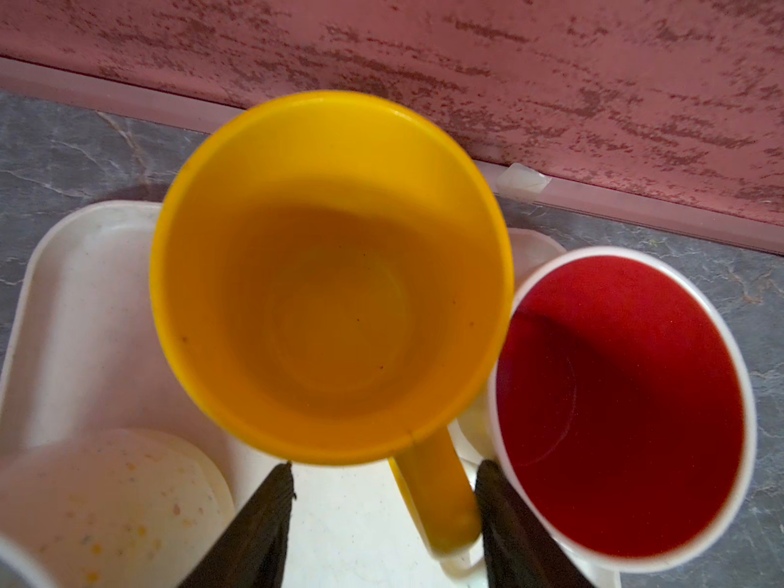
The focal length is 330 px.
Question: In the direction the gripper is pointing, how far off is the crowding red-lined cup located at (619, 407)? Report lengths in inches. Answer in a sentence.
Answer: The axial distance from the jaws to the crowding red-lined cup located at (619, 407) is 1.7 in.

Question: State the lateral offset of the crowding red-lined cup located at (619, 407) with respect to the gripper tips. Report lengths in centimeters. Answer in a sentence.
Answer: I need to move sideways to line up with the crowding red-lined cup located at (619, 407), and the move is 10.2 cm right.

